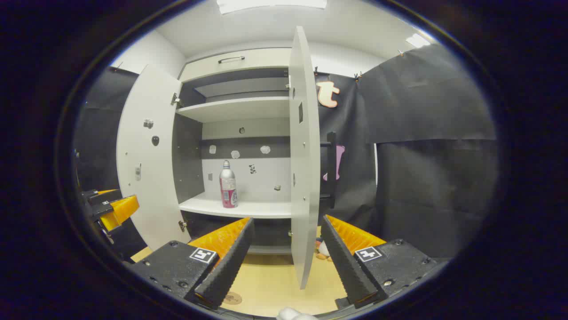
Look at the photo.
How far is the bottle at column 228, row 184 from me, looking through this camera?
20 in.
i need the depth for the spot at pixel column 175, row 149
17 in.
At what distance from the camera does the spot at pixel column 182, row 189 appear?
19 in.
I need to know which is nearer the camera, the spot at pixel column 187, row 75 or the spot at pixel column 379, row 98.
The spot at pixel column 187, row 75.
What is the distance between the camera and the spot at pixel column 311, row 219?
8 in.
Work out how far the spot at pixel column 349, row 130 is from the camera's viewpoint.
40 in.
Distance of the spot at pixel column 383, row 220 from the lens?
31 in.
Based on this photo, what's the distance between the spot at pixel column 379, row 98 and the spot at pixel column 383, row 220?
40 in.
